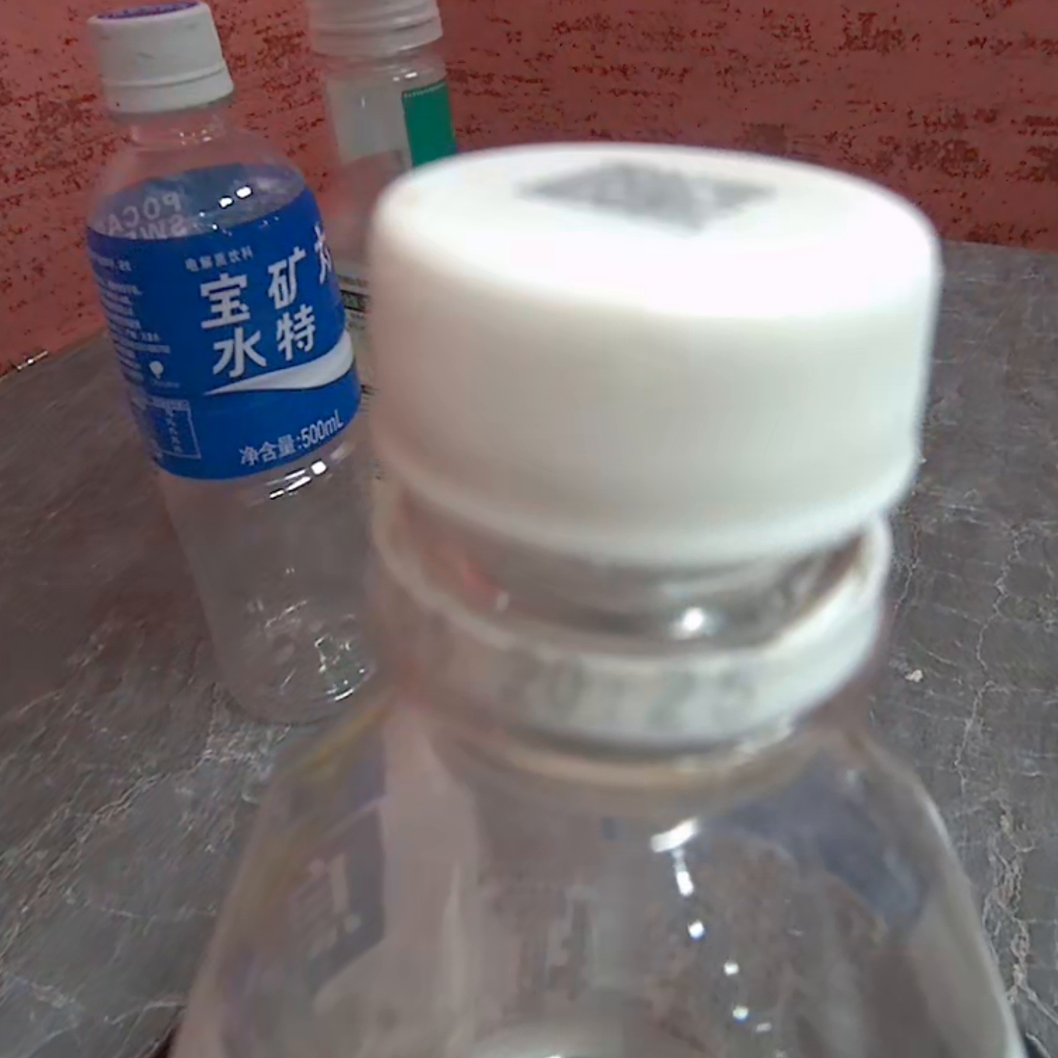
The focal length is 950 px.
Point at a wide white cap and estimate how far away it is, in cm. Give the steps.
Location: (155, 44)
Edges: (100, 71), (221, 45)
Size in the image = √((221 - 100)² + (71 - 45)²) = 124 px
Physical size ≈ 2.9 cm
Depth = focal length × physical size / size in the image = 950 × 2.9 / 124 = 22.2 cm
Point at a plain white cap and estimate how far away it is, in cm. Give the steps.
Location: (369, 3)
Edges: (309, 22), (436, 0)
Size in the image = √((436 - 309)² + (22 - 0)²) = 129 px
Physical size ≈ 3.9 cm
Depth = focal length × physical size / size in the image = 950 × 3.9 / 129 = 28.7 cm
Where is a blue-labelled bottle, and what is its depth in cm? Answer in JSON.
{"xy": [201, 230], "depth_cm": 24.2}
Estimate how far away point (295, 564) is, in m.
0.298
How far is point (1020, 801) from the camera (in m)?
0.280
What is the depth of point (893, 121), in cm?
68.7
